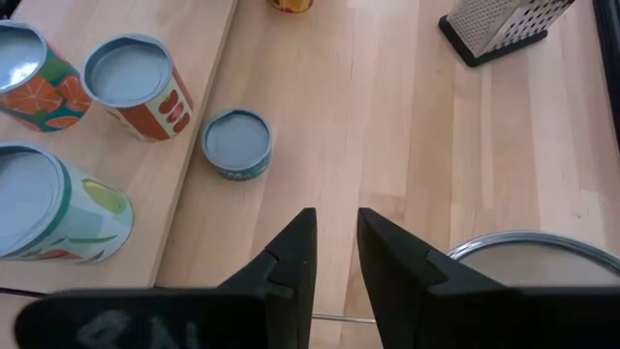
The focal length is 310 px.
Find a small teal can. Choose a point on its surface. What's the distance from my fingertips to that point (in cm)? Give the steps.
Where the fingertips would meet: pixel (339, 227), depth: about 10.9 cm
Small teal can: pixel (235, 140), depth: about 29.8 cm
Forward = object depth - fingertip depth = 29.8 - 10.9 = 18.9 cm
Right of the fingertips: about -8.0 cm
Down from the fingertips: about -5.1 cm
Total distance = sqrt(forward^2 + right^2 + down^2) = sqrt(18.9^2 + (-8.0)^2 + (-5.1)^2) = 21.1 cm
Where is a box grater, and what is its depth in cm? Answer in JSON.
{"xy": [489, 27], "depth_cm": 34.4}
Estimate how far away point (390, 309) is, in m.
0.076
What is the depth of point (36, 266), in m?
0.233
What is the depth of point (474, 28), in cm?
36.3
